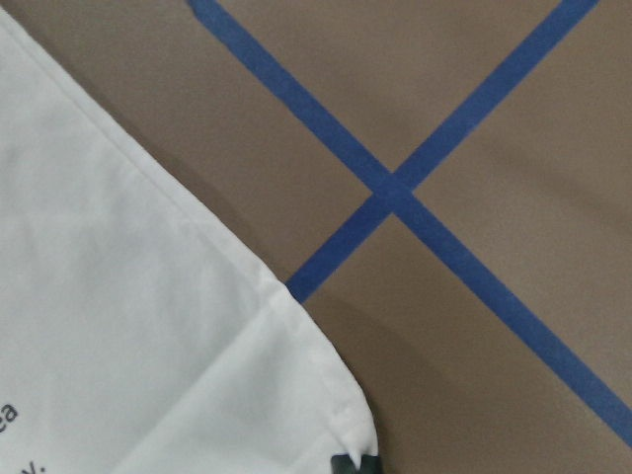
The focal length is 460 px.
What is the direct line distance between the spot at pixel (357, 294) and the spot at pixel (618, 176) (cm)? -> Approximately 10.5 cm
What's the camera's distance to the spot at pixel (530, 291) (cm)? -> Approximately 16.8 cm
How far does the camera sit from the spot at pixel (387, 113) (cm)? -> Approximately 17.2 cm
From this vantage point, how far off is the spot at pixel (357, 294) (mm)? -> Approximately 171 mm
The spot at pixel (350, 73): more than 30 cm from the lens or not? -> No
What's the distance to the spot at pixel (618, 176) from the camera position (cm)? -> Approximately 16.8 cm
